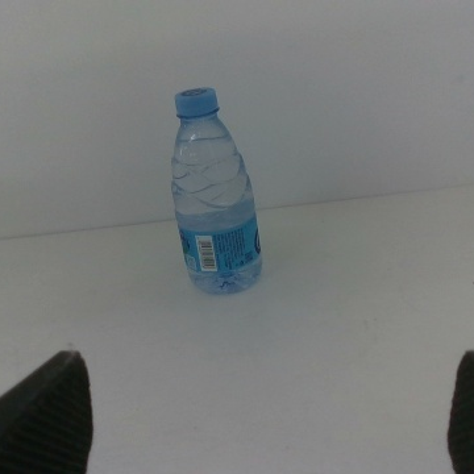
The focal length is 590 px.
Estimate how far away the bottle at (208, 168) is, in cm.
46.7
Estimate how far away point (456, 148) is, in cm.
60.7
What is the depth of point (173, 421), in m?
0.37
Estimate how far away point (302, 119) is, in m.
0.60
